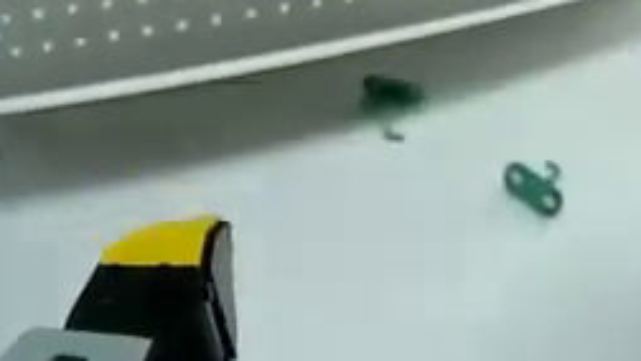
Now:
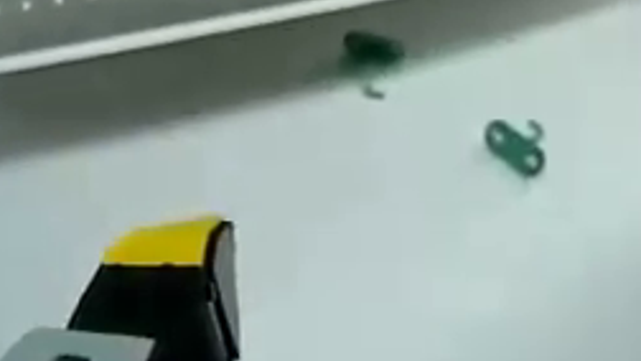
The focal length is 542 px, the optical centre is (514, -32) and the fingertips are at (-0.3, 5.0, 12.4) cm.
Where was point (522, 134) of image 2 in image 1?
[540, 175]
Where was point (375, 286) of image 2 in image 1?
[394, 324]
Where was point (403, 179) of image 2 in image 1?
[423, 221]
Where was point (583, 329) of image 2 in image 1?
out of view
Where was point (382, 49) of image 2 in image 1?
[401, 92]
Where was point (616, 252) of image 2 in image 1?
[632, 289]
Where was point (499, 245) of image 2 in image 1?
[518, 284]
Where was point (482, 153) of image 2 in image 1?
[500, 195]
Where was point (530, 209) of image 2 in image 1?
[547, 249]
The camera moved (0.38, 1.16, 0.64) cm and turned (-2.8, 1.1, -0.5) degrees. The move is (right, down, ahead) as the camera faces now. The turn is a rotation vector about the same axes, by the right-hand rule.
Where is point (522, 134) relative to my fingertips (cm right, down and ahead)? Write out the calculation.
Match in image 1: (540, 175)
Lens distortion: too large to triangulate
Depth ≈ 32.0 cm
Right of the camera ≈ 0.5 cm
Down from the camera ≈ 10.2 cm
From the fingertips = (right, down, depth) − fingertips = (0.5, 10.2, 32.0) − (-0.3, 5.0, 12.4) = (0.8, 5.2, 19.6) cm
Between the fingers? no
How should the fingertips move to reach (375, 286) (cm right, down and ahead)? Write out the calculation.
Match in image 1: (394, 324)
Lens distortion: too large to triangulate
Depth ≈ 22.6 cm
Right of the camera ≈ -6.8 cm
Down from the camera ≈ 15.5 cm
From the fingertips = (right, down, depth) − fingertips = (-6.8, 15.5, 22.6) − (-0.3, 5.0, 12.4) = (-6.5, 10.5, 10.2) cm
Between the fingers? no
